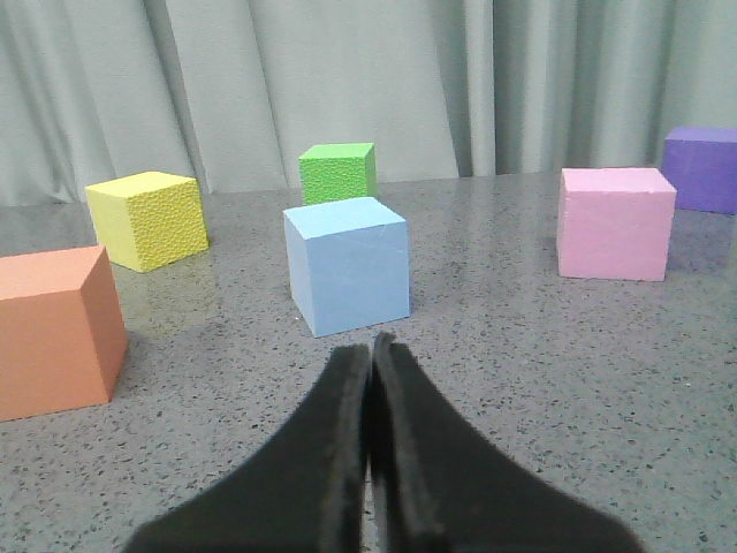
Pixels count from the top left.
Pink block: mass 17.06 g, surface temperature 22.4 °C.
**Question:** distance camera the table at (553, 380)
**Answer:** ~26.8cm

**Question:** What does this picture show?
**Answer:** It shows several colourful blocks spread out on a speckled grey surface, with a dark gripper at the bottom and a pale curtain behind.

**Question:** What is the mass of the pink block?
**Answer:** 17.06 g

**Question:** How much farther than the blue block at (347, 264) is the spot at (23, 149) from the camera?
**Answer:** ~30.2cm

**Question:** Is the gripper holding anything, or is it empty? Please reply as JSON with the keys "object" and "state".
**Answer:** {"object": "gripper", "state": "empty"}

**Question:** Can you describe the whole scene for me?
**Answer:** Six blocks in orange, yellow, green, light blue, pink and purple sit apart from one another on a speckled dark grey surface. A pale, pleated curtain hangs behind them. A dark, blurry gripper reaches in from the bottom edge.

